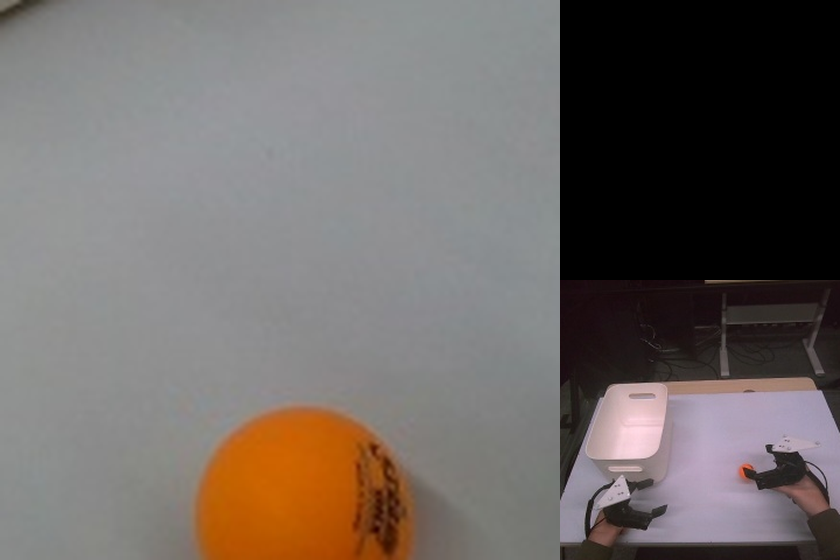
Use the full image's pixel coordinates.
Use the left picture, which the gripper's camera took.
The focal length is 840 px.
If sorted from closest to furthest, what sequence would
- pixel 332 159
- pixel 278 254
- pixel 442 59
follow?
pixel 278 254
pixel 332 159
pixel 442 59

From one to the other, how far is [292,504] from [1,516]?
0.076m

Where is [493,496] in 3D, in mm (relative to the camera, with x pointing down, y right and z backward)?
(45, 44, -179)

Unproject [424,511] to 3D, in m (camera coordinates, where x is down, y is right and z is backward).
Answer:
(0.048, 0.030, -0.178)

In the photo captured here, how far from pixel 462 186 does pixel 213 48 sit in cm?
10.7

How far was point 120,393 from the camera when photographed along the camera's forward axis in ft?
0.660

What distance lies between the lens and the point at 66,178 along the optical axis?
25.1 centimetres

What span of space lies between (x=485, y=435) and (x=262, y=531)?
0.217 ft

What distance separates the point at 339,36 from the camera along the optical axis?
11.40 inches

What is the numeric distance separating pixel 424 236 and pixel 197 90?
0.097 metres

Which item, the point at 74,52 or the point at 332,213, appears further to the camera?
the point at 74,52

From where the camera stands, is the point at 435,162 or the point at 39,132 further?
the point at 39,132

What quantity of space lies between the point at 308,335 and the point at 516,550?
0.068 metres

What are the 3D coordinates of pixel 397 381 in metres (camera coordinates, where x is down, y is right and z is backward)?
(0.024, 0.027, -0.198)

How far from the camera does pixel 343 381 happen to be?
0.199 metres

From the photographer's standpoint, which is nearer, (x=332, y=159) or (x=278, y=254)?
(x=278, y=254)

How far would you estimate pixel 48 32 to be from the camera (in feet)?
0.998

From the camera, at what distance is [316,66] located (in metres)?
0.278

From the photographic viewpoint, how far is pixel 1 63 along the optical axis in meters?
0.294

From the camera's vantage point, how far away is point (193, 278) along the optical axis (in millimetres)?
222

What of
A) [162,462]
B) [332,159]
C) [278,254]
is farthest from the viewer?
[332,159]

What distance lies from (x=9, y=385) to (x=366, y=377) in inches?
3.43

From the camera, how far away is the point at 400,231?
0.747 feet
